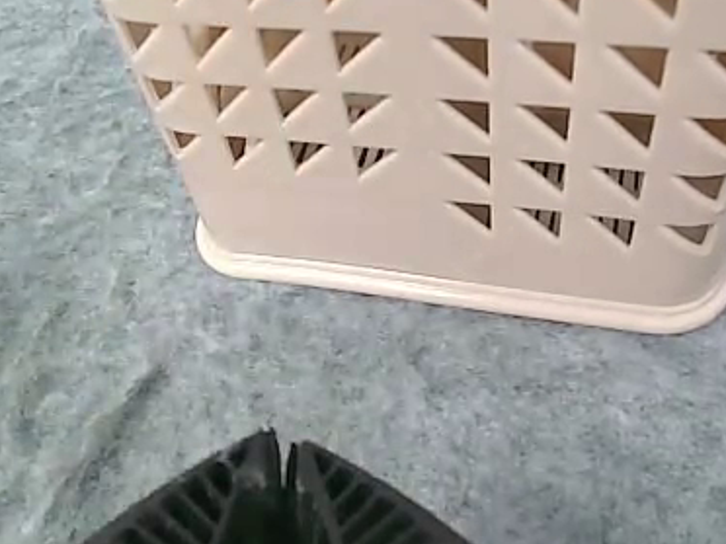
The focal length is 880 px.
far object the spot at pixel column 543, row 488 vs the spot at pixel column 590, row 104 = spot at pixel column 543, row 488
far object the spot at pixel column 471, row 242 vs the spot at pixel column 16, row 102 = spot at pixel column 16, row 102
far object the spot at pixel column 203, row 14 vs the spot at pixel column 381, row 447 = spot at pixel column 381, row 447
depth of the spot at pixel column 609, row 433 (centimeters) = 19.7
Euclidean the spot at pixel column 381, row 447–the spot at pixel column 590, row 104 (centimeters) = 8.8
